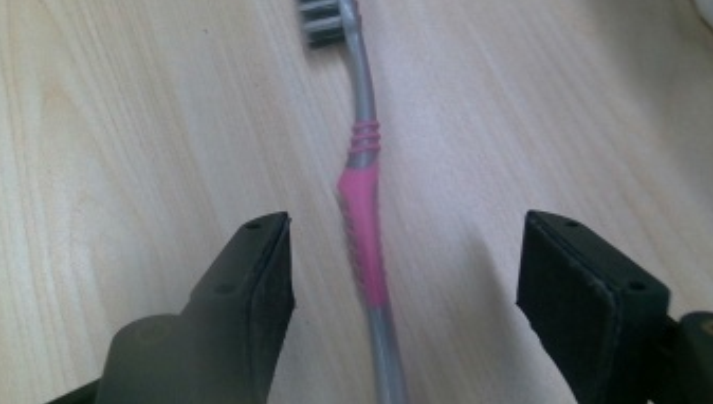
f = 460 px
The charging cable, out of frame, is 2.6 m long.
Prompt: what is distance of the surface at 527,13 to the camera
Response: I'd estimate 14 centimeters.

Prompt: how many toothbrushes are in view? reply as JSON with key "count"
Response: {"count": 1}

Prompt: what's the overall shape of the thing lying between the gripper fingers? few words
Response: long, thin and slightly curved

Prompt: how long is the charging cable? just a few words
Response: 2.6 m long

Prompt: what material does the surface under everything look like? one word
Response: wood

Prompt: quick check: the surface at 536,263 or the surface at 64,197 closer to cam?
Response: Pretty sure it's the surface at 536,263.

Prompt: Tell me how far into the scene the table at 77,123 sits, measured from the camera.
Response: It's 15 centimeters away.

